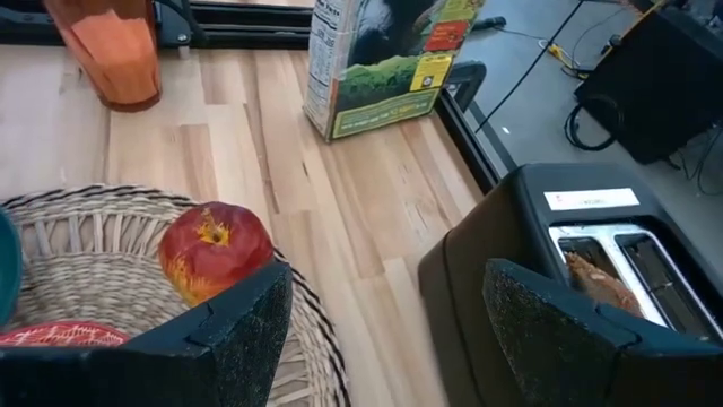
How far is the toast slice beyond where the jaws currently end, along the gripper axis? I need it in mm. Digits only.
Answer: 71
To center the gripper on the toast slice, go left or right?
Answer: right
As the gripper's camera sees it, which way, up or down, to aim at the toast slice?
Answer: down
